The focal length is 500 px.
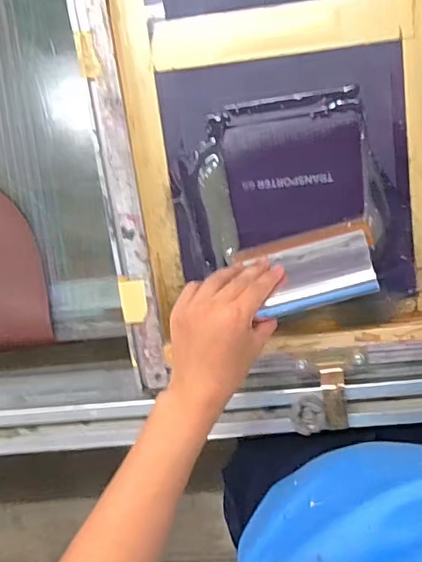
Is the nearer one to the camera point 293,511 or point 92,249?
point 293,511

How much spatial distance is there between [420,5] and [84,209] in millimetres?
428

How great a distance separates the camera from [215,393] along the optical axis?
43.6 cm

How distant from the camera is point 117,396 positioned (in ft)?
2.088

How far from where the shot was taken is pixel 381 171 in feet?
1.693

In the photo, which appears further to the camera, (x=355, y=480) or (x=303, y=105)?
(x=303, y=105)

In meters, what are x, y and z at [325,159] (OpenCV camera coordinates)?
(0.125, -0.131, 0.529)

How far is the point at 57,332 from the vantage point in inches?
25.46

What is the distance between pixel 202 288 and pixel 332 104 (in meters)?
0.238

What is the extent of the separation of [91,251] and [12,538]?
4.198 ft

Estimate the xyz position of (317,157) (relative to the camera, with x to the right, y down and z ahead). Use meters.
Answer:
(0.117, -0.133, 0.531)

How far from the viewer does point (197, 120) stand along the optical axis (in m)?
0.548

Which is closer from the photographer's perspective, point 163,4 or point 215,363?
point 215,363

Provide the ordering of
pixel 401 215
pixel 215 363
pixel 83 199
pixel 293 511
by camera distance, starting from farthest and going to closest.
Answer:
pixel 83 199, pixel 401 215, pixel 215 363, pixel 293 511

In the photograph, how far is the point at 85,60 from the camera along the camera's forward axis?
539 mm

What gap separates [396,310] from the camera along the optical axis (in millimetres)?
543

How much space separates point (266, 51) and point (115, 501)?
17.42 inches

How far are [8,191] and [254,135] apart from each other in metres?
0.305

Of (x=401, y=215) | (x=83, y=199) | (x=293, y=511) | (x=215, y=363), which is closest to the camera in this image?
(x=293, y=511)

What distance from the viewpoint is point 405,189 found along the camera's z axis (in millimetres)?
514

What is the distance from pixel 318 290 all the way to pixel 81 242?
1.006ft

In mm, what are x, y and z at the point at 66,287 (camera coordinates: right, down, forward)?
(-168, 8, 639)

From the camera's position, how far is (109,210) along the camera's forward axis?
1.874ft
